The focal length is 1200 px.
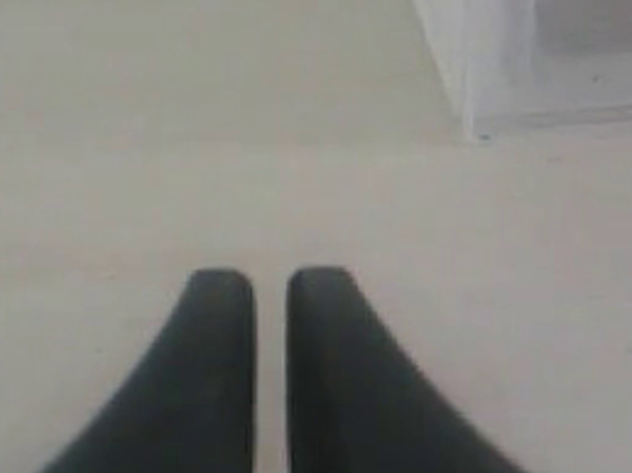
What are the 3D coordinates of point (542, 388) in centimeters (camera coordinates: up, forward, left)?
(-4.5, 37.9, -6.9)

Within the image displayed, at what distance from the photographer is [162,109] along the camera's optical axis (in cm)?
50.7

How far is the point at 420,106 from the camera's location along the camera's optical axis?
19.80 inches

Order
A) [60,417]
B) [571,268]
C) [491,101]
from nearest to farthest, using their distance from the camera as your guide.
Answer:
[60,417]
[571,268]
[491,101]

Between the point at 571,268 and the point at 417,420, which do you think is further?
the point at 571,268

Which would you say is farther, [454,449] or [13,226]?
[13,226]

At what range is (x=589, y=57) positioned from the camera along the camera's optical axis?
1.565 ft

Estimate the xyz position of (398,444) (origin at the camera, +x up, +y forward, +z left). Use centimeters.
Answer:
(-1.4, 8.3, -0.5)

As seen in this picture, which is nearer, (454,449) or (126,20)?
(454,449)

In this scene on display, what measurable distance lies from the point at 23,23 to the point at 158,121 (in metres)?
0.116

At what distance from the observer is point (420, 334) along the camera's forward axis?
39.8 centimetres

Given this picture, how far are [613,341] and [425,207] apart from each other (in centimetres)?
8.9

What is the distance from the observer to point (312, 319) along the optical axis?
106 mm

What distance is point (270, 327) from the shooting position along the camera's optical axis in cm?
11.0

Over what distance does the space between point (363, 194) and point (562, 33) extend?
101mm

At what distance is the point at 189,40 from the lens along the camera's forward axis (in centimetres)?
55.3

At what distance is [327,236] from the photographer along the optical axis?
17.29 inches

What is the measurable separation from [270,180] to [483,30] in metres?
0.100

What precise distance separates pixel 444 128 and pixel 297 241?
0.091 meters

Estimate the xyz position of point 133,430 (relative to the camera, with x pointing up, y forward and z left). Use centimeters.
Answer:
(-1.3, 8.6, 1.3)

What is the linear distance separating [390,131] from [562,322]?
0.122 m

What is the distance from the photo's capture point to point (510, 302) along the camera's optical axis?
40.9 cm

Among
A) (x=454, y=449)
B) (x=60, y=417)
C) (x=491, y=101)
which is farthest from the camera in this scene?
(x=491, y=101)
